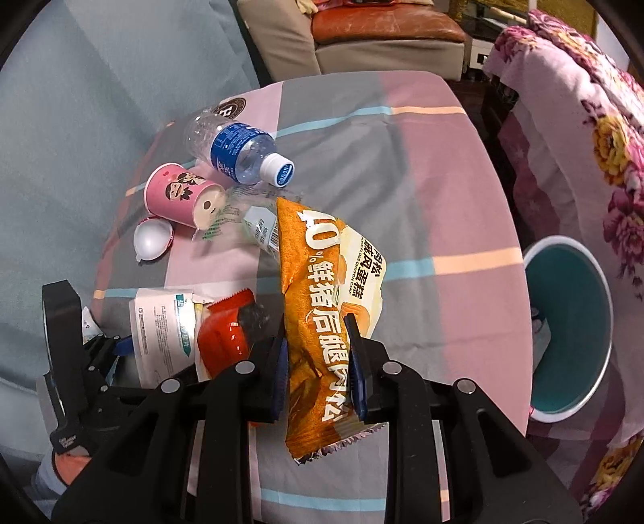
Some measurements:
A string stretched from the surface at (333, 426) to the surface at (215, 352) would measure 0.109 metres.
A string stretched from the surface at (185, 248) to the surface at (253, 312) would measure 0.153 metres.
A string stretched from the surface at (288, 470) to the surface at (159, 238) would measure 0.295 metres.
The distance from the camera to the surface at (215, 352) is 0.158 metres.
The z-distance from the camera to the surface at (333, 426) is 0.084 metres.
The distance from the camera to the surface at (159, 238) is 0.268 metres.
